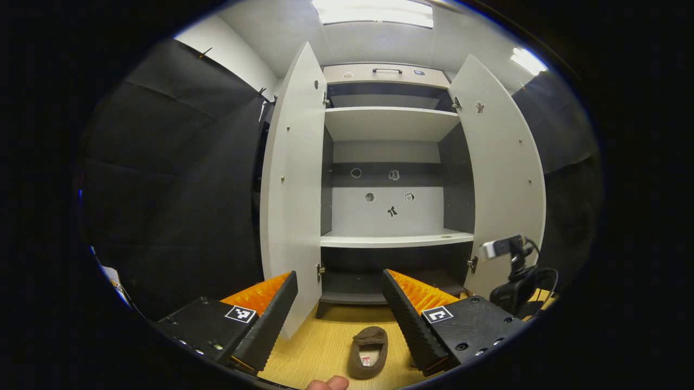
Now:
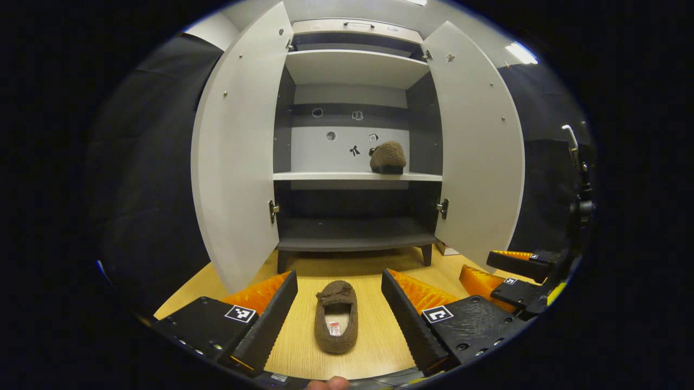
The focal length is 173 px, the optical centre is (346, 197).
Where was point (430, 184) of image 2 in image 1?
[463, 244]
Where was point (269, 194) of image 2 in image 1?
[317, 257]
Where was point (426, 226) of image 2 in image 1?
[456, 279]
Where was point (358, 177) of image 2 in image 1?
[396, 240]
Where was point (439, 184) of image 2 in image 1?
[470, 243]
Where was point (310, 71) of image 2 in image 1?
[347, 128]
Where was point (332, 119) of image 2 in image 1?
[370, 180]
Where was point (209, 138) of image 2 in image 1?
[273, 225]
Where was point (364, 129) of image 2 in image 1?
[400, 189]
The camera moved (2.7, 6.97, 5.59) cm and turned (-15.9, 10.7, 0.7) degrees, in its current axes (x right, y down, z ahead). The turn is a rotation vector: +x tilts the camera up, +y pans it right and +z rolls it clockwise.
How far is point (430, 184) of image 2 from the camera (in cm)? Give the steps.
Same point in image 1: (463, 244)
Lens distortion: too large to triangulate
Depth: about 52.6 cm
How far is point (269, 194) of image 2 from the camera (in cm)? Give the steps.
Same point in image 1: (317, 257)
Lens distortion: too large to triangulate
Depth: about 40.1 cm
